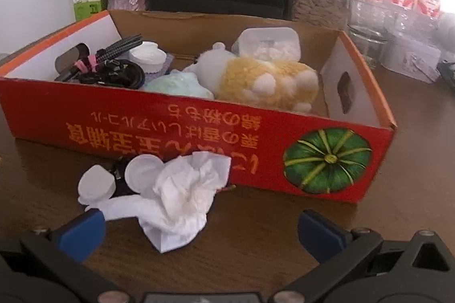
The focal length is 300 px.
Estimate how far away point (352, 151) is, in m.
0.175
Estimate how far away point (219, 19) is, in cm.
36.6
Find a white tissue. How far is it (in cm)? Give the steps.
Pixel: (172, 218)
Edges: (156, 179), (189, 242)
Size in the image = sqrt((189 - 156)**2 + (242 - 179)**2) = 71 px
Physical size ~ 4.4 cm
Depth = focal length * physical size / size in the image = 300 * 4.4 / 71 = 18.6 cm
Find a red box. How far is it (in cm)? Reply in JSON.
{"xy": [330, 152], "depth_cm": 18.0}
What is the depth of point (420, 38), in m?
0.417
